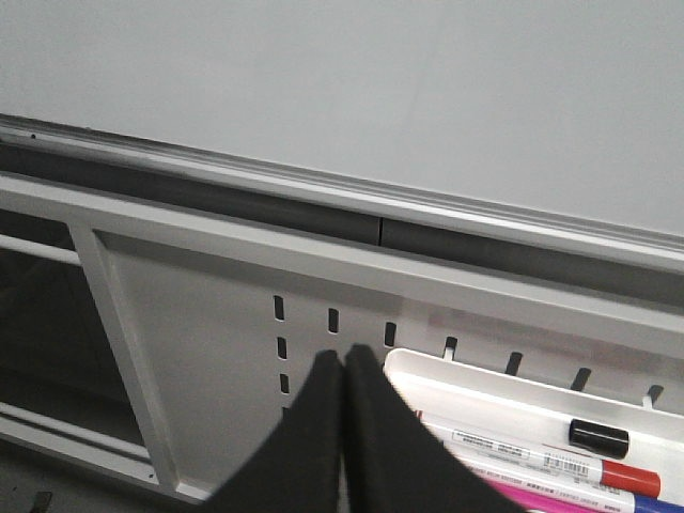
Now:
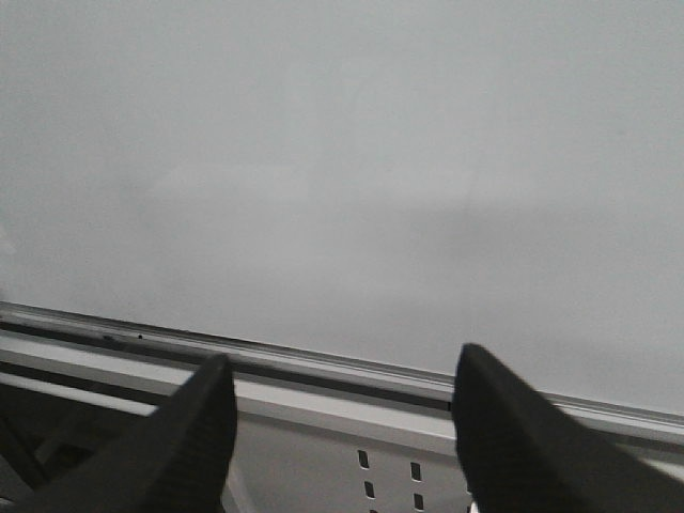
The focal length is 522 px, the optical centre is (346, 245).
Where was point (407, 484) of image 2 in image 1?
[323, 337]
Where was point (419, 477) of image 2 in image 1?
[335, 327]
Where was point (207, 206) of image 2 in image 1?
out of view
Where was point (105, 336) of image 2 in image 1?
out of view
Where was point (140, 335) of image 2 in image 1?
[33, 134]
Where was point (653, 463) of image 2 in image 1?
[576, 295]
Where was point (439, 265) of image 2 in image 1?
[384, 24]
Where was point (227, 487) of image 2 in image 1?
[127, 347]
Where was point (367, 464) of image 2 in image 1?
[282, 313]
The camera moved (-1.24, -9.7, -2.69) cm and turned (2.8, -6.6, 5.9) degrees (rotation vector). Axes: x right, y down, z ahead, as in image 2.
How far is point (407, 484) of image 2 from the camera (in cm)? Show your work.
Match in image 1: (323, 337)
Lens distortion: small
With the camera's turn undone = (323, 337) rotated by (-2.8, 6.6, -5.9) degrees = (394, 363)
Disparity in y = 363 - 484 = -121 px
Pixels from centre = 363 - 245 = 118 px
Depth = (focal length * move down - pixels from centre * move ahead) / disparity = (522 * (-9.7) - 118 * (-2.69)) / (-121) = (-5063.4 - (-317.42)) / (-121) = -4745.98 / (-121) = 39.2 cm
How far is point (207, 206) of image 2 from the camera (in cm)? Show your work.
Match in image 1: out of view, so can't triangulate
Estimated depth: about 28.2 cm
